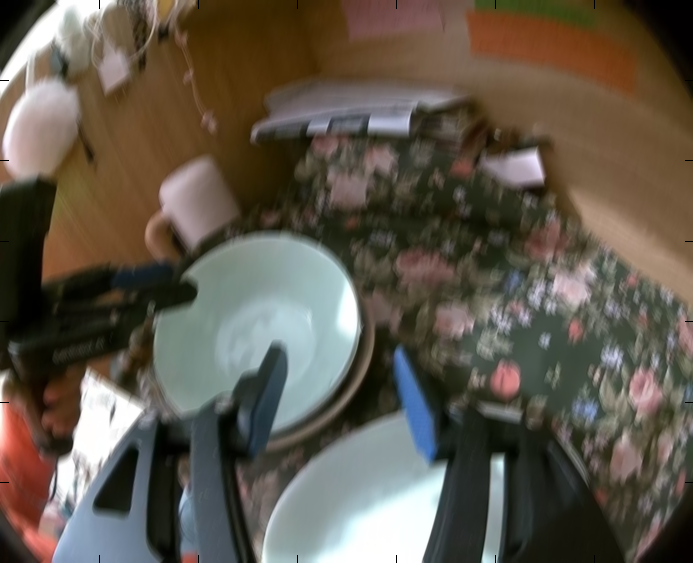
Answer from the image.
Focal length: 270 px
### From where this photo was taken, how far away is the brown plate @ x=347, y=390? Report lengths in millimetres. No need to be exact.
137 mm

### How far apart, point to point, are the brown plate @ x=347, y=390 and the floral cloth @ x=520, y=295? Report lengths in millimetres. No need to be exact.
175 mm

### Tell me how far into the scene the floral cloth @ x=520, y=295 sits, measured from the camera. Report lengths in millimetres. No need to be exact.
200 mm

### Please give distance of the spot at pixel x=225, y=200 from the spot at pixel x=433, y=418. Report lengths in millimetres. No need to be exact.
289 mm

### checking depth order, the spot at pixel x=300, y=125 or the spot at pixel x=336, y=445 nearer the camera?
the spot at pixel x=336, y=445

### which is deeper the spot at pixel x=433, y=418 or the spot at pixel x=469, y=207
the spot at pixel x=469, y=207

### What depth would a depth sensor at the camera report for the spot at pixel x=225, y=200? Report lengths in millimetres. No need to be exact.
270 mm

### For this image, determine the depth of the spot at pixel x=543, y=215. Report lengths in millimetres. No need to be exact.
197 mm

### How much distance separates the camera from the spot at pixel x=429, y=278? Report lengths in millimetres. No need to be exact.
240 mm

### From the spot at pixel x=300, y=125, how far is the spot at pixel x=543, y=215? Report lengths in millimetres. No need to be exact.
264 mm

